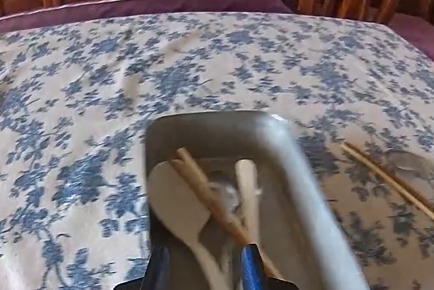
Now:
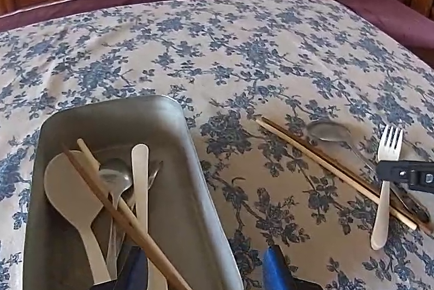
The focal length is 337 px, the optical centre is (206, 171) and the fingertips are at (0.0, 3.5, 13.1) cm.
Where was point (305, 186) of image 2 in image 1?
[389, 211]
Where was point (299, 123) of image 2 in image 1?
[378, 150]
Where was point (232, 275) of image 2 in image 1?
out of view
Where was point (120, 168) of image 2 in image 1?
[223, 182]
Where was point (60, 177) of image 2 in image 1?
[164, 187]
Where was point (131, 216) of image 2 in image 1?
[243, 233]
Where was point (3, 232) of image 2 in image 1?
[90, 239]
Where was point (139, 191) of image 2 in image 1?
[249, 207]
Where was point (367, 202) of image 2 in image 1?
out of view
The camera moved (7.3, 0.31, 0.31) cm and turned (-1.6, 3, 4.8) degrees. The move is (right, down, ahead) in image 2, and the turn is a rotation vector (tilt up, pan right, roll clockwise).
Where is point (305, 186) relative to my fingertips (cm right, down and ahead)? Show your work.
Same point in image 1: (389, 211)
Lens distortion: too large to triangulate
Depth ≈ 29.3 cm
Right of the camera ≈ 8.9 cm
Down from the camera ≈ 1.4 cm
Offset = (right, down, depth) - fingertips = (8.9, 1.4, 29.3) - (0.0, 3.5, 13.1) = (8.9, -2.1, 16.2) cm
Would closing now pinch that exact spot? no
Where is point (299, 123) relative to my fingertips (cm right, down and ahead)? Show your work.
Same point in image 1: (378, 150)
Lens distortion: too large to triangulate
Depth ≈ 35.7 cm
Right of the camera ≈ 10.2 cm
Down from the camera ≈ -5.2 cm
Offset = (right, down, depth) - fingertips = (10.2, -5.2, 35.7) - (0.0, 3.5, 13.1) = (10.2, -8.7, 22.6) cm
Would closing now pinch that exact spot? no
